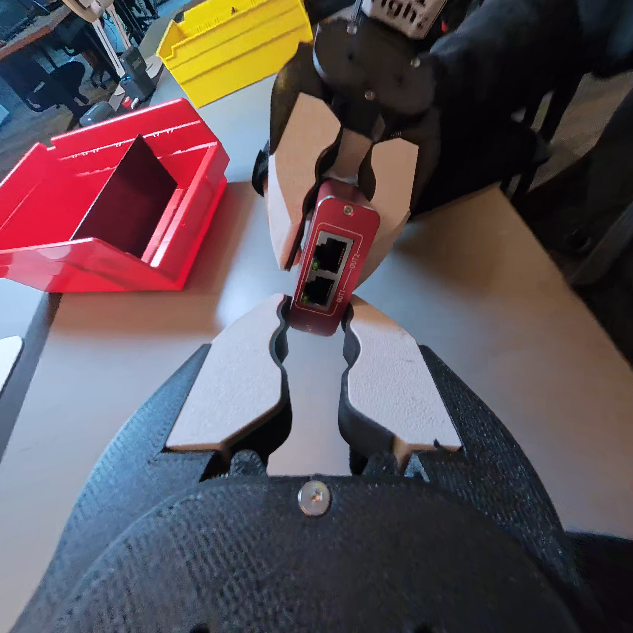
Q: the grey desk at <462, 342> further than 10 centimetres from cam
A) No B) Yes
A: B
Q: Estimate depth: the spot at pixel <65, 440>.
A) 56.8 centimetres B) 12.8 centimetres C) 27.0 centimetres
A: C
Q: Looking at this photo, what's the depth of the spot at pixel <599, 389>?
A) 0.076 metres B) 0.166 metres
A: B
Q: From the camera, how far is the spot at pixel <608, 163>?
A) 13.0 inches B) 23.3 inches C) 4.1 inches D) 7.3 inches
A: D
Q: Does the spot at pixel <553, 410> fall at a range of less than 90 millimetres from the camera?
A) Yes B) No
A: B
